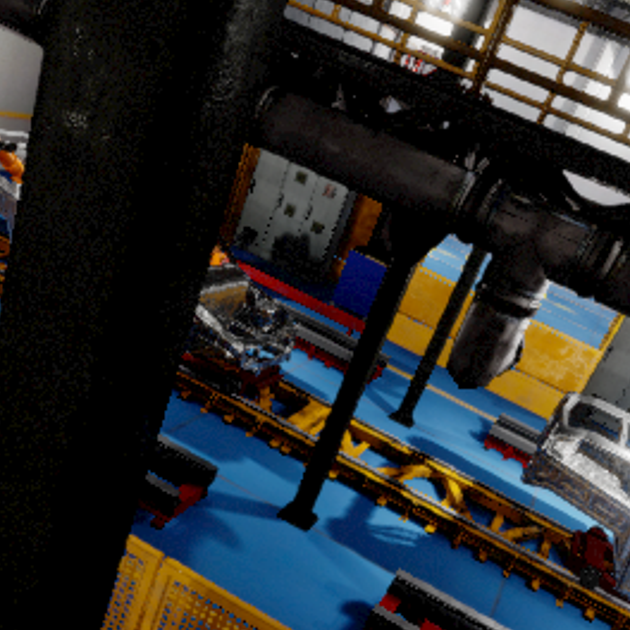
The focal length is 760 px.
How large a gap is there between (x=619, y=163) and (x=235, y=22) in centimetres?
475

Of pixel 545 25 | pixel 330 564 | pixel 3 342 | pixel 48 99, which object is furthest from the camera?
pixel 545 25

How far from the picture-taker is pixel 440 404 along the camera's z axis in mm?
12556

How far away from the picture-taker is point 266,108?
659 cm

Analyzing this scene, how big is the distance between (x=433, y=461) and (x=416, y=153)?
15.4 ft

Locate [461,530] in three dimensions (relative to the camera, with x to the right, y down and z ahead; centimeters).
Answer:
(166, 246, 830)

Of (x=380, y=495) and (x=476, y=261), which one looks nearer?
(x=380, y=495)

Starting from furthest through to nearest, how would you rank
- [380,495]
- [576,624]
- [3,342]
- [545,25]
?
1. [545,25]
2. [380,495]
3. [576,624]
4. [3,342]

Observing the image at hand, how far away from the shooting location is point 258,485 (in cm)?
804

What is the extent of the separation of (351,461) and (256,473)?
1224 millimetres

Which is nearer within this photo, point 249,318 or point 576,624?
point 576,624

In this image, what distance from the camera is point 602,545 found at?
8.72 m

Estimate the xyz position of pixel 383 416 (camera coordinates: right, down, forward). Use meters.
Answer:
(1.01, 1.55, 11.16)

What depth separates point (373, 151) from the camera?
248 inches

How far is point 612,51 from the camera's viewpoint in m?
29.5

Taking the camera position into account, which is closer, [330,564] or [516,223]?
[516,223]

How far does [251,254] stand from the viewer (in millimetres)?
17148

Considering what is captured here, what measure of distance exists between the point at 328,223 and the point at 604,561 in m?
9.49

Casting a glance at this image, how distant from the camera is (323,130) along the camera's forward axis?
643 centimetres

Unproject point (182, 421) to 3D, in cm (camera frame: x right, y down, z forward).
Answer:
(-153, 128, 882)

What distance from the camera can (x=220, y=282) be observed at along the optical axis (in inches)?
391

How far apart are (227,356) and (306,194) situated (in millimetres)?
7690

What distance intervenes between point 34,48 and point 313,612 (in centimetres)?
1313
